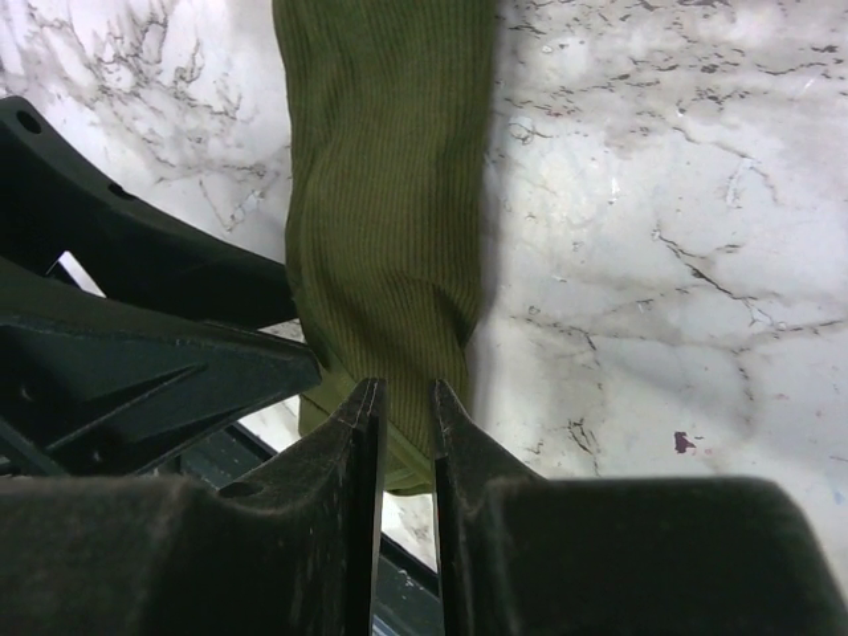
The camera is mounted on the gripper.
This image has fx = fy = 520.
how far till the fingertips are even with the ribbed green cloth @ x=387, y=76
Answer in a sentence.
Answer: For the fingertips to be even with the ribbed green cloth @ x=387, y=76, the arm must advance 0.077 m.
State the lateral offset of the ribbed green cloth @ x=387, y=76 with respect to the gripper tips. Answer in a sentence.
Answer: Seen from the wrist camera, the ribbed green cloth @ x=387, y=76 is offset from the fingertips by 0.006 m left.
